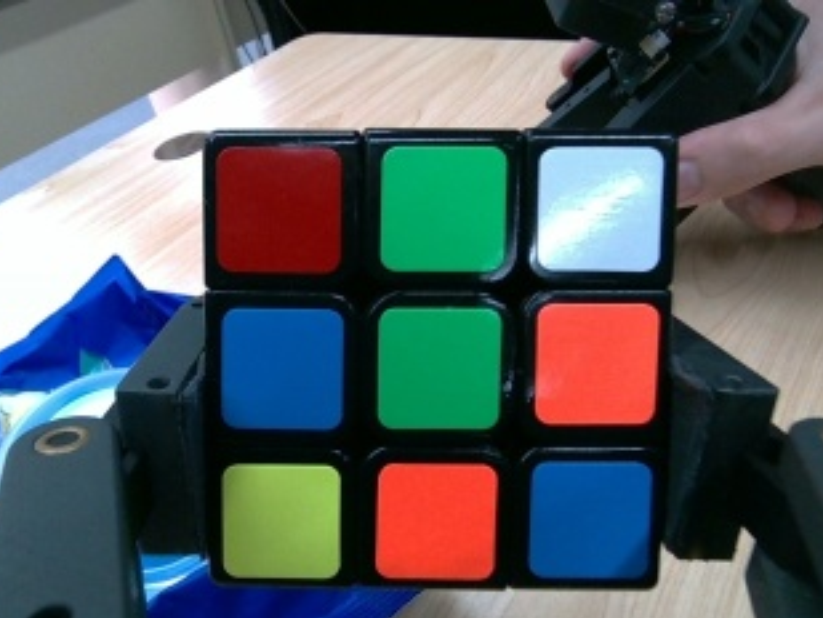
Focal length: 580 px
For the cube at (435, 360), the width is 6.2 centimeters.
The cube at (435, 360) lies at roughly 7.8 centimeters from the camera.
